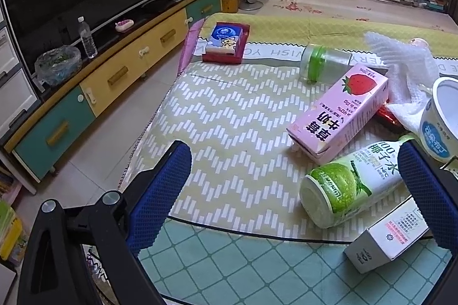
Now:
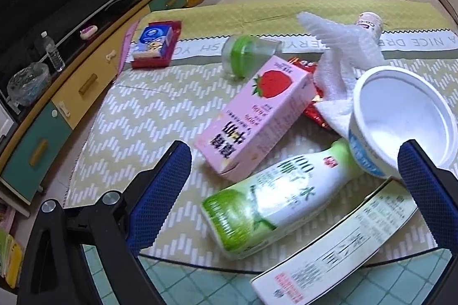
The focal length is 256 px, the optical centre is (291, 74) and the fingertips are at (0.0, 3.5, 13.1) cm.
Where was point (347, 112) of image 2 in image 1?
[415, 112]
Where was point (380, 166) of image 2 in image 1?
[449, 147]
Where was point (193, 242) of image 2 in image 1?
[279, 217]
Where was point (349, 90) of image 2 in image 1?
[413, 97]
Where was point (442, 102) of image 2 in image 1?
out of view
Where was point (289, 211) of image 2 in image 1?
[381, 181]
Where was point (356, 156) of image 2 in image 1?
[428, 141]
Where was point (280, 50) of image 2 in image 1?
[351, 61]
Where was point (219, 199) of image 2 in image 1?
[325, 170]
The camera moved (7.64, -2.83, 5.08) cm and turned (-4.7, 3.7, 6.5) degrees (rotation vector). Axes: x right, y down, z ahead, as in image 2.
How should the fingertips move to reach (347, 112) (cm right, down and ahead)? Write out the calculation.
Match in image 1: (415, 112)
Lens distortion: too large to triangulate
Depth by eye ≈ 23.0 cm
Right of the camera ≈ 5.2 cm
Down from the camera ≈ 3.5 cm
From the fingertips = (right, down, depth) - fingertips = (5.2, 3.5, 23.0) - (0.0, 3.5, 13.1) = (5.2, 0.0, 9.9) cm
Between the fingers? no
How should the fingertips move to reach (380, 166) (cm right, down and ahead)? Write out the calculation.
Match in image 1: (449, 147)
Lens distortion: significant, but it mostly cancels in the depth
Without the rotation = (449, 147) rotated by (4.7, -3.7, -6.5) degrees = (430, 106)
Shift in y = 106 - 166 = -60 px
Pixels from centre = 106 - 74 = 32 px
Depth = (focal length * move down - pixels from centre * move ahead) / shift = (256 * (-2.83) - 32 * 5.08) / (-60) = (-724.48 - 162.56) / (-60) = -887.04 / (-60) = 14.8 cm
Right of the camera ≈ 5.7 cm
Down from the camera ≈ 5.8 cm
From the fingertips = (right, down, depth) - fingertips = (5.7, 5.8, 14.8) - (0.0, 3.5, 13.1) = (5.7, 2.3, 1.7) cm
Between the fingers? no
